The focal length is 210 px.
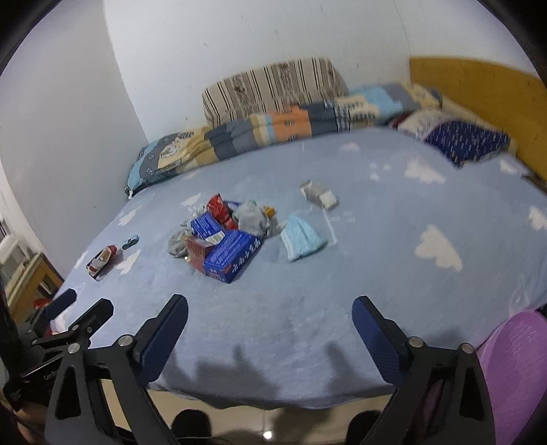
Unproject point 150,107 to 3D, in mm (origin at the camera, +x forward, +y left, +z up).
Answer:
(1077, 817, 879)

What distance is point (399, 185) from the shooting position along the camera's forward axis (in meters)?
0.412

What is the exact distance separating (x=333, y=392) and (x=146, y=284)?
40.3 cm

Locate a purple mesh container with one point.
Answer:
(516, 348)

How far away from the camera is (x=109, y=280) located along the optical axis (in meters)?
0.446

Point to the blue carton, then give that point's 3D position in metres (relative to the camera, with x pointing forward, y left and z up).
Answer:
[235, 255], at (0.340, 0.056, -0.033)

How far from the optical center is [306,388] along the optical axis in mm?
197

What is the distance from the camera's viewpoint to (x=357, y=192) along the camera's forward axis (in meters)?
0.437

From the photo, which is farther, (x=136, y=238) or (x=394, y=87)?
(x=394, y=87)

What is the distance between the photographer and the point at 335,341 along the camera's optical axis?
22.2 centimetres

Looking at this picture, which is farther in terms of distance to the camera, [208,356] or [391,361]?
[208,356]

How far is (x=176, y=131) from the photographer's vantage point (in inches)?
47.33

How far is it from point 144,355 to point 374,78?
1514mm

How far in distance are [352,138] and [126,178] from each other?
123.8 cm

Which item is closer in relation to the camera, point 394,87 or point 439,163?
point 439,163

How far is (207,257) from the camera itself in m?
0.342

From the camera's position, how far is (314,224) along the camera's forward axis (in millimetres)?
392

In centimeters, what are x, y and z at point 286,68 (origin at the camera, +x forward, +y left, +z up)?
(86.3, -9.4, 89.9)

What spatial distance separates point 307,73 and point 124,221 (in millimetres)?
1156
